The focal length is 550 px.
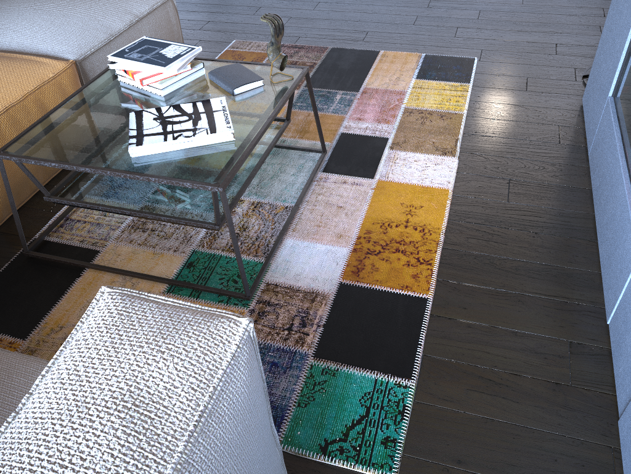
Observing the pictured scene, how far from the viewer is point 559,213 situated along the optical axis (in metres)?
1.94

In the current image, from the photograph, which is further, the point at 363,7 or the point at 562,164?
the point at 363,7

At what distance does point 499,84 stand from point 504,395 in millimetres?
1772

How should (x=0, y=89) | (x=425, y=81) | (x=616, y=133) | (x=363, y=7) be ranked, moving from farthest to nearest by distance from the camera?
(x=363, y=7)
(x=425, y=81)
(x=0, y=89)
(x=616, y=133)

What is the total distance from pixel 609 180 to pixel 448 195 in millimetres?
525

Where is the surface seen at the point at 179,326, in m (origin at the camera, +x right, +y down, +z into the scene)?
(-0.20, 0.12, 0.79)

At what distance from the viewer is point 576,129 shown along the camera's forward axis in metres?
2.34

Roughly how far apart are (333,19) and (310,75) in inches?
32.3

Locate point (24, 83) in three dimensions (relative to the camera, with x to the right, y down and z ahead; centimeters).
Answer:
(-112, -60, 210)

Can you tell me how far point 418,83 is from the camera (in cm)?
272

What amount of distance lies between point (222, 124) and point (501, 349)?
1.04m

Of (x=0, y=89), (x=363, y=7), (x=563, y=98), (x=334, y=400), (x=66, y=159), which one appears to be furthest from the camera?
(x=363, y=7)

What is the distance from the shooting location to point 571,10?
3353mm

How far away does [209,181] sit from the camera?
148cm

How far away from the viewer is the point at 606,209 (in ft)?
5.77

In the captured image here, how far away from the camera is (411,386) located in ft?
4.70

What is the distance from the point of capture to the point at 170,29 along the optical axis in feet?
9.55

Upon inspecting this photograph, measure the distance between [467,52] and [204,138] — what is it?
1.94 metres

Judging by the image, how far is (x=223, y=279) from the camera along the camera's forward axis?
1.76m

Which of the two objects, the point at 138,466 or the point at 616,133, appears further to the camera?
the point at 616,133

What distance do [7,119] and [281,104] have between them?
1.02 metres

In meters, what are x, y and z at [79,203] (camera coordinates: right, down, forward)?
(-0.75, -0.12, 1.75)

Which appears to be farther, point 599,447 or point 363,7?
point 363,7
